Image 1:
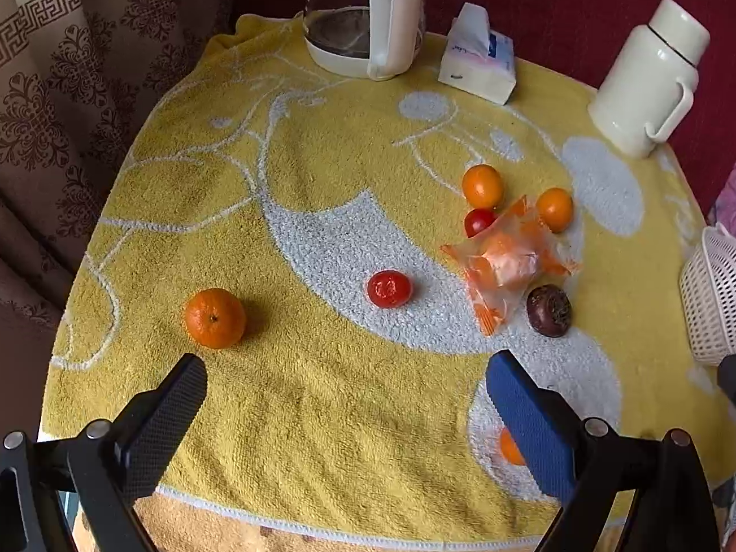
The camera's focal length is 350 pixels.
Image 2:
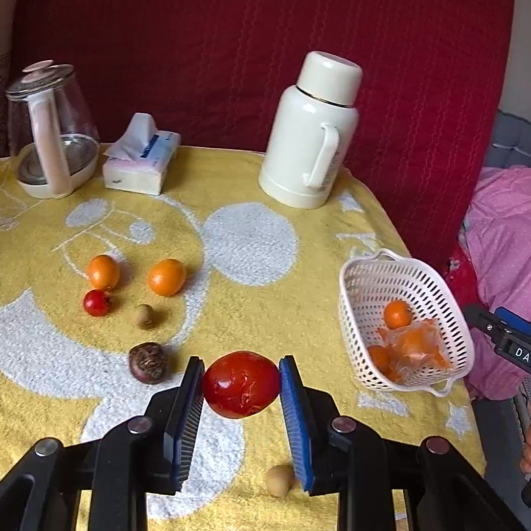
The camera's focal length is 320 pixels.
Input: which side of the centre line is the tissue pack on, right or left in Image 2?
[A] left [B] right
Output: [A]
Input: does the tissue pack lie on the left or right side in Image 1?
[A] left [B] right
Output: [B]
